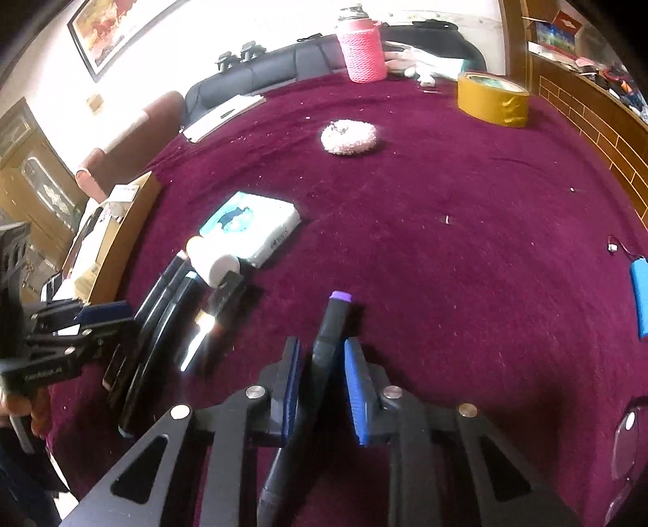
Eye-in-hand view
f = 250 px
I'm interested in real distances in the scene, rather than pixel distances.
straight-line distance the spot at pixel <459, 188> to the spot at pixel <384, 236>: 8.2 cm
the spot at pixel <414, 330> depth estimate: 12.5 cm
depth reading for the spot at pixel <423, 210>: 16.7 cm
